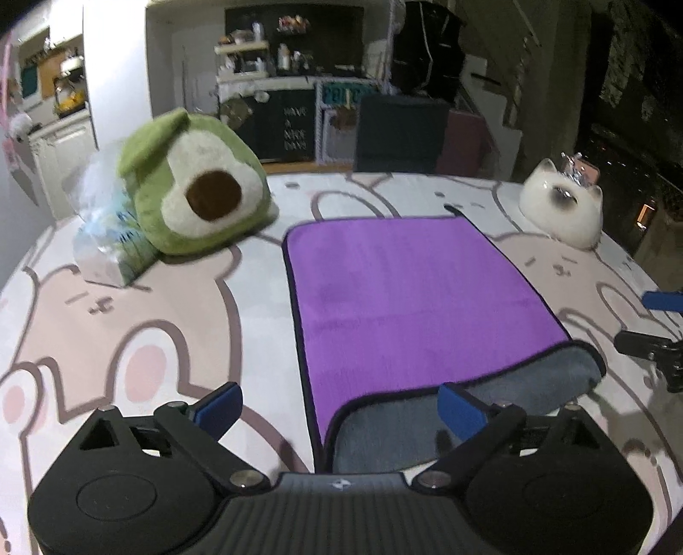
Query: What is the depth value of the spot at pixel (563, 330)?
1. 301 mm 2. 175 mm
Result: 1
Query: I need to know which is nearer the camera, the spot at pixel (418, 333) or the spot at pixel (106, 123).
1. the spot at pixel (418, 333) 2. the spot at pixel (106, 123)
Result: 1
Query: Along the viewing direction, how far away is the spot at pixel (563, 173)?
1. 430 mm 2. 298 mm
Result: 1
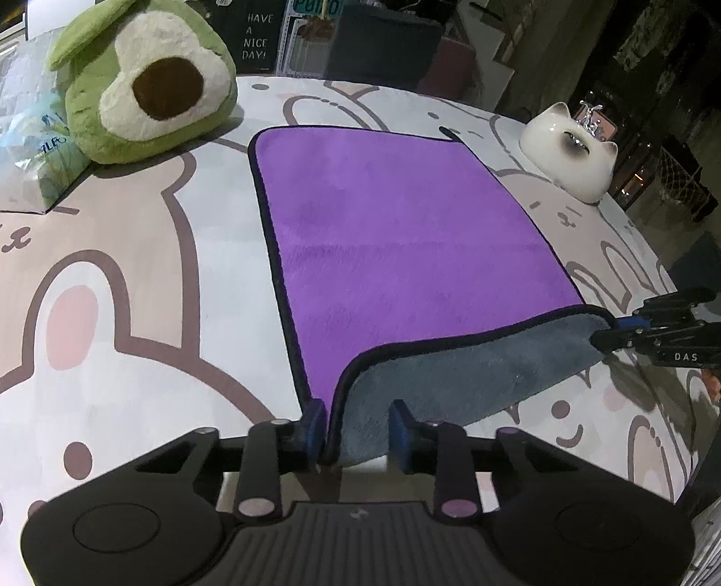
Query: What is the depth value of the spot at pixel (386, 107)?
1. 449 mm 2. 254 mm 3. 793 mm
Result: 1
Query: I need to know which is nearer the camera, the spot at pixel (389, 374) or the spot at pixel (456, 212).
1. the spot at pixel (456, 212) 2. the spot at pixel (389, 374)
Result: 2
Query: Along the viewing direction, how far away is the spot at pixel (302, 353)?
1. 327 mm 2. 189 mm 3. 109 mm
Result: 2
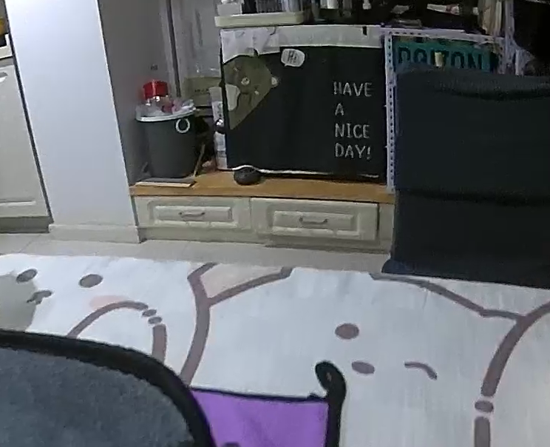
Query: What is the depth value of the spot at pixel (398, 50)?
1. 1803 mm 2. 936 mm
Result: 1
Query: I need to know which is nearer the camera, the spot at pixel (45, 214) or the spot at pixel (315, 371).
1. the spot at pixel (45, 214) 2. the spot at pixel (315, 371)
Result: 2
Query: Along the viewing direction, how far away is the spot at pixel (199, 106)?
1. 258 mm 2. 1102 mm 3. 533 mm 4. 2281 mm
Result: 4
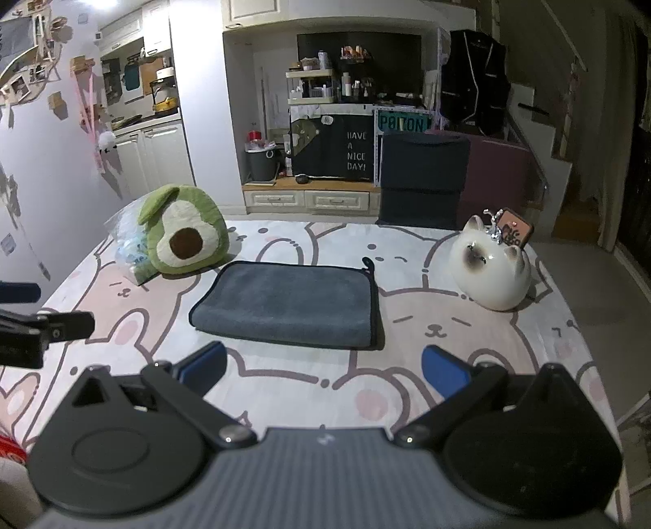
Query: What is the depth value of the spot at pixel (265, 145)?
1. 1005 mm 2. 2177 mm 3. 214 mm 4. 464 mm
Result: 2
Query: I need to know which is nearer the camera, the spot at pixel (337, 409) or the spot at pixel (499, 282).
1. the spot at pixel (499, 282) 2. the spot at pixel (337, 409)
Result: 2
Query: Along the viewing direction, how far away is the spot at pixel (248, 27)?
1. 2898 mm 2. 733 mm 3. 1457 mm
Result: 3
